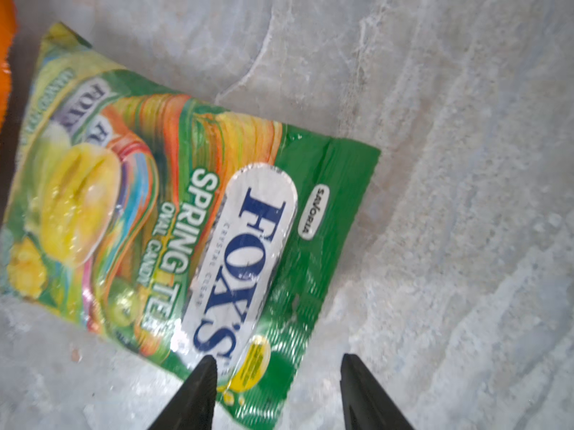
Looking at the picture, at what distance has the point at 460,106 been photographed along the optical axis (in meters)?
0.122

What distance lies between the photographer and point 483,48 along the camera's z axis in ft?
0.398

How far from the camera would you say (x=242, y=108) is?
12.9cm

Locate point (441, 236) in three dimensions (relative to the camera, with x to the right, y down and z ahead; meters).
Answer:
(0.078, 0.011, 0.124)

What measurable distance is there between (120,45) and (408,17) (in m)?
0.147

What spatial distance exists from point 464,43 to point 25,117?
20.5 centimetres

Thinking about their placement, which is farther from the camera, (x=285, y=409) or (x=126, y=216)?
(x=285, y=409)

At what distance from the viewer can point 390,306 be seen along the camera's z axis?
0.127 meters

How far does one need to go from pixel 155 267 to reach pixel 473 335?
0.161m

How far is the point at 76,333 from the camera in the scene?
139 mm

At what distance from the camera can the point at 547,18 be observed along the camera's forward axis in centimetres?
12.0

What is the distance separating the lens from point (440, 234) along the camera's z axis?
0.124 m

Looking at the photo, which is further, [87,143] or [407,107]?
[407,107]

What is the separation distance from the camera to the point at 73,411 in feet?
0.463

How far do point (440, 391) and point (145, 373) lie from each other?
0.168 metres

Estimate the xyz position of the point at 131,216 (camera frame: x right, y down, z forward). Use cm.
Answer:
(-6.9, 0.1, 10.4)
